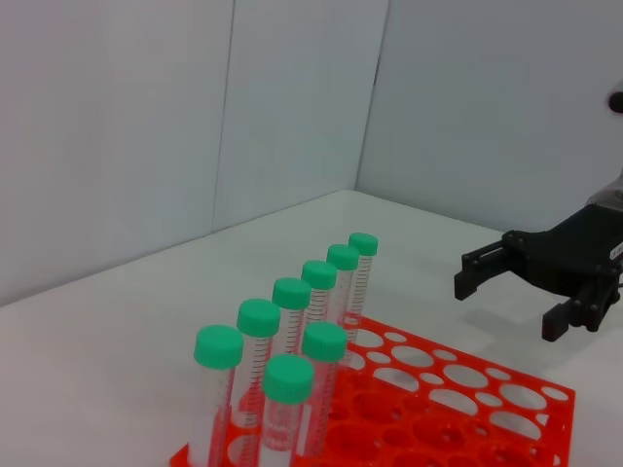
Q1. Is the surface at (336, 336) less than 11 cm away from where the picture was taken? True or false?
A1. False

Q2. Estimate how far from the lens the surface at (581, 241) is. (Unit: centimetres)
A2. 46.9 cm

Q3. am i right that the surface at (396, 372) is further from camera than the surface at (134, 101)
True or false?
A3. False

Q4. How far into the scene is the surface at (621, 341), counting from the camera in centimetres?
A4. 60.9 cm

